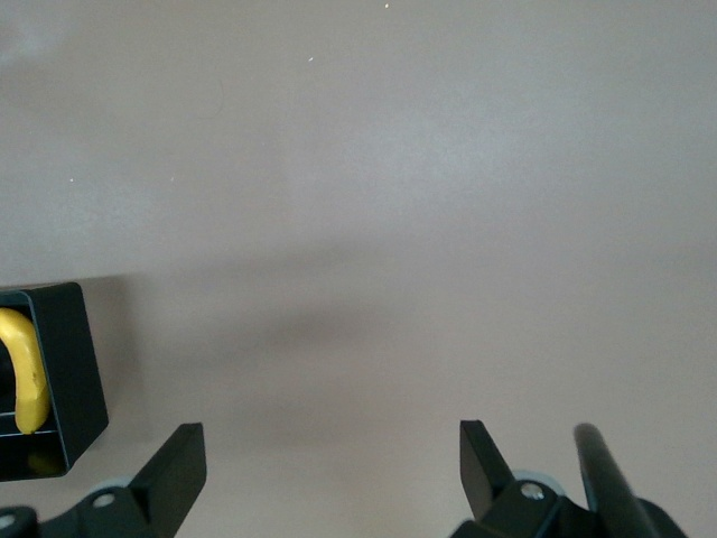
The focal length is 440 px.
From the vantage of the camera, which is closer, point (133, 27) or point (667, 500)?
point (133, 27)

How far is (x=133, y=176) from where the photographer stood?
1.879 ft

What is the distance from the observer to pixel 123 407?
24.71 inches

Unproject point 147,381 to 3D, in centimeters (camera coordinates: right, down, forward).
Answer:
(-30.8, 16.0, 62.0)

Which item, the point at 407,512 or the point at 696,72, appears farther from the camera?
the point at 407,512

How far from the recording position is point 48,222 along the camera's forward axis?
58.6 centimetres

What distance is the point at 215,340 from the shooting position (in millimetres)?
606

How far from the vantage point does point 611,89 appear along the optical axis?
0.538 metres

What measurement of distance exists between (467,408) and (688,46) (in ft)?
1.768

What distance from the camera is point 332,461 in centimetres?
63.2

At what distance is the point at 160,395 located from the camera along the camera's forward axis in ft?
2.044

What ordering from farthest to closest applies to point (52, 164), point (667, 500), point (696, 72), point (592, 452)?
point (667, 500) → point (52, 164) → point (696, 72) → point (592, 452)

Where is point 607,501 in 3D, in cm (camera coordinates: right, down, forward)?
(5.7, 5.3, 9.9)

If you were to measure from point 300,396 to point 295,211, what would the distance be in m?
0.260

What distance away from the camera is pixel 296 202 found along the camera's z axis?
0.572 meters

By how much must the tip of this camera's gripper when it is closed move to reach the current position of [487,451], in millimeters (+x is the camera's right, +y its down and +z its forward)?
(47, -7, -39)

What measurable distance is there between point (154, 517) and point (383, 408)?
0.526 metres

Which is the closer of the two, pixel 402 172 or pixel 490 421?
pixel 402 172

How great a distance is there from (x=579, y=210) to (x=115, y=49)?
24.88 inches

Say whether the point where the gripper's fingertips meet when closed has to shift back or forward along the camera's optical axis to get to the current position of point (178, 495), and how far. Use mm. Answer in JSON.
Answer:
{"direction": "back", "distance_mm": 36}

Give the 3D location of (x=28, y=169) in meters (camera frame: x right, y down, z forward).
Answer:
(-0.446, -0.135, 0.575)

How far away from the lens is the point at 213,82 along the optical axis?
0.551 meters

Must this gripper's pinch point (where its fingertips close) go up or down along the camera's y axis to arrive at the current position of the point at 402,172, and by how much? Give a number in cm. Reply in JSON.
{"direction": "up", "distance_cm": 18.8}

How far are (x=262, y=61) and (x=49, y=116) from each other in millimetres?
291

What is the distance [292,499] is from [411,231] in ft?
1.424

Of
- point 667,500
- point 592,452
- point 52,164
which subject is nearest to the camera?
point 592,452

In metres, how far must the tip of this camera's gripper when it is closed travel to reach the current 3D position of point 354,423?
0.484
